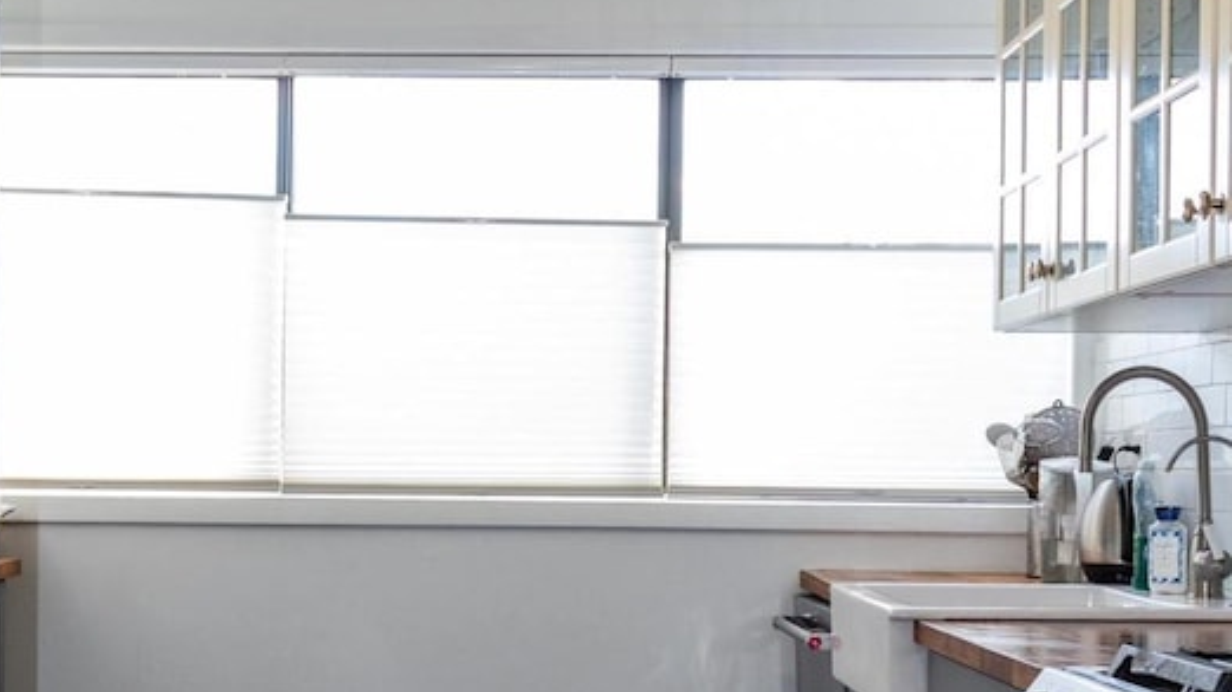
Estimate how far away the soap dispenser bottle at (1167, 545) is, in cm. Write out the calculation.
Edges: (1167, 504), (1167, 597)
True size ~ 17.2 cm
Size in the image = 597 - 504 = 93 px
Focal length ~ 1580 px
Depth = focal length * true size / size in the image = 1580 * 17.2 / 93 = 292.2 cm
